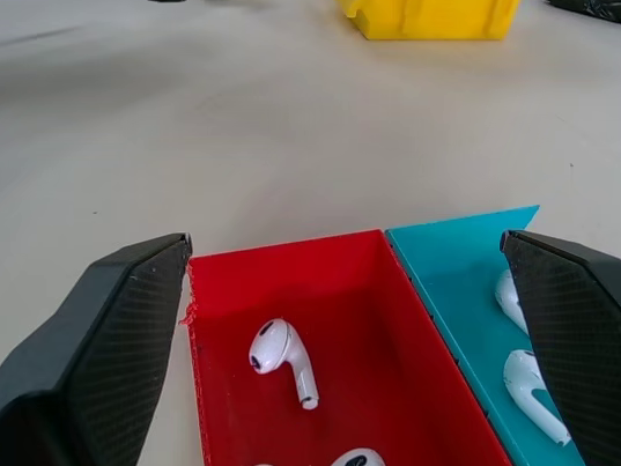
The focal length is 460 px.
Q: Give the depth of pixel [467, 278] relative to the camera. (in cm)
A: 24
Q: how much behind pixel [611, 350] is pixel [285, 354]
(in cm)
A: 13
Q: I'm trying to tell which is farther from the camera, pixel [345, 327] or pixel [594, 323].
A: pixel [345, 327]
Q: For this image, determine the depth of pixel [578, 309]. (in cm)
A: 7
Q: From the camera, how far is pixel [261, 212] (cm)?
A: 27
